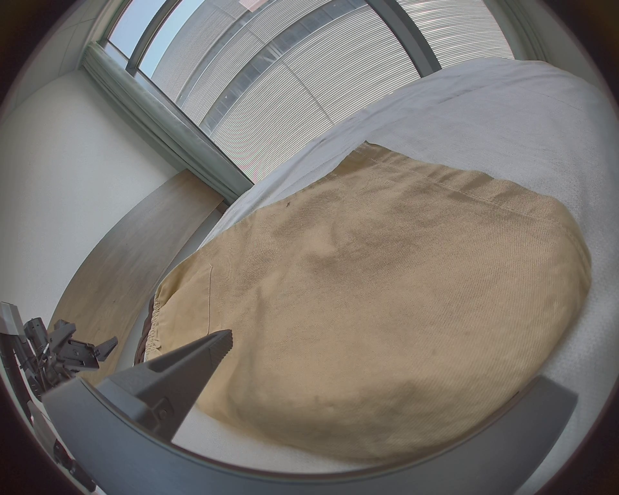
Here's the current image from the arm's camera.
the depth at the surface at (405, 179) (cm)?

11.7 cm

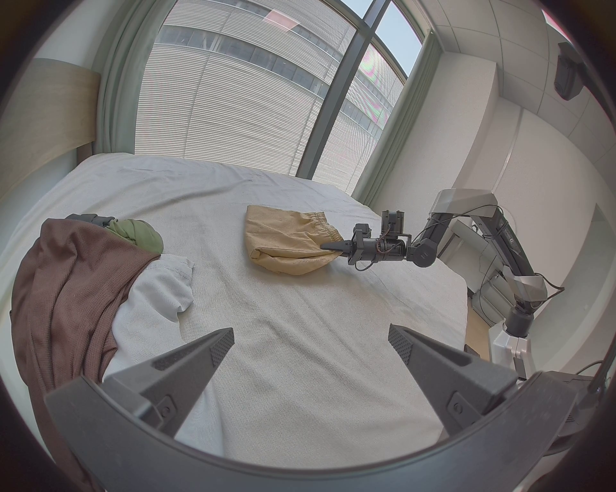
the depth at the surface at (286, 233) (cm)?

41.3 cm

